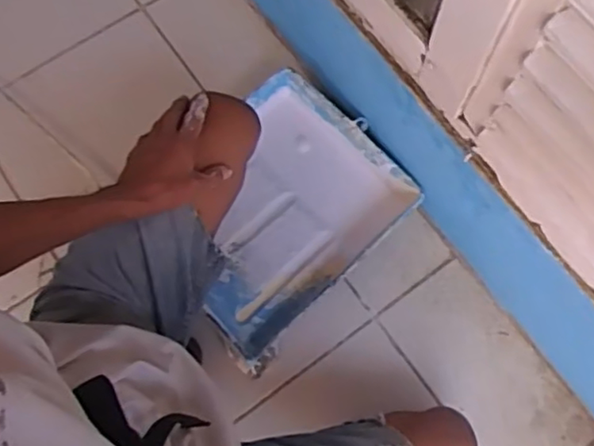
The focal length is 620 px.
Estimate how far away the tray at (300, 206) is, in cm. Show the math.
Edge pixels: (367, 125), (205, 301)
Actual span ≈ 35.4 cm
Span in the image = √((367 − 205)² + (301 − 125)²) = 239 px
Distance from the camera = focal length × actual span ÷ span in the image = 620 × 35.4 ÷ 239 = 91.8 cm
